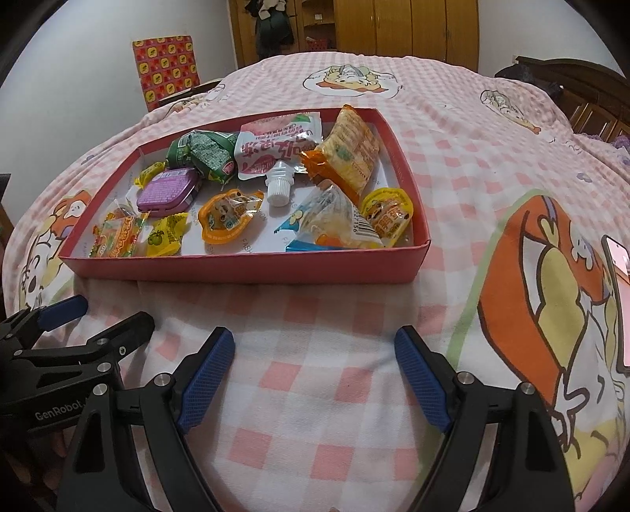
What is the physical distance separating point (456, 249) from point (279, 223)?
0.112 m

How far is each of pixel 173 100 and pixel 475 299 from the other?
238.0cm

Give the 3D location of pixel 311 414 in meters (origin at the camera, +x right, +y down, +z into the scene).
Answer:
(-0.002, 0.064, 0.089)

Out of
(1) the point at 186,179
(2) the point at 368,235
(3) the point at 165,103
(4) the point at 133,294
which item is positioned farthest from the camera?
(3) the point at 165,103

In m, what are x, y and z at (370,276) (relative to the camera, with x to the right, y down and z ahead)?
(0.027, 0.006, 0.115)

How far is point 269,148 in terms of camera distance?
16.2 cm

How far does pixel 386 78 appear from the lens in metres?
0.539

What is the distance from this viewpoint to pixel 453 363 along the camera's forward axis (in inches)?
3.63

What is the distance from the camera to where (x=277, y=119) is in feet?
0.591

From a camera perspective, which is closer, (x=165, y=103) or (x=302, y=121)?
(x=302, y=121)

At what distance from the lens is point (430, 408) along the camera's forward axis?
6.8cm

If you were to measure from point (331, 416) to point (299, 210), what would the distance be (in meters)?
0.097

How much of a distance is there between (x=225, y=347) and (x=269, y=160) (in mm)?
134

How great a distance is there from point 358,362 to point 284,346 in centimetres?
3.6

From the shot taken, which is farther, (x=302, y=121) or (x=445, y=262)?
(x=302, y=121)

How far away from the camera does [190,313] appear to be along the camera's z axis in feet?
0.397

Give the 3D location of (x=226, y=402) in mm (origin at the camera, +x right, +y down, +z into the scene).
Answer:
(-41, 63, 93)

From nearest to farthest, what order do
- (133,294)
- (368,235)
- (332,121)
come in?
(368,235), (133,294), (332,121)

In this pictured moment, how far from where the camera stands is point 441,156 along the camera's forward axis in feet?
0.627

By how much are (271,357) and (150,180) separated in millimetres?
210

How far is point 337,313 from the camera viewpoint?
117 millimetres

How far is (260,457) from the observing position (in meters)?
0.076

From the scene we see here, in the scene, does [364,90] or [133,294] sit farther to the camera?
[364,90]
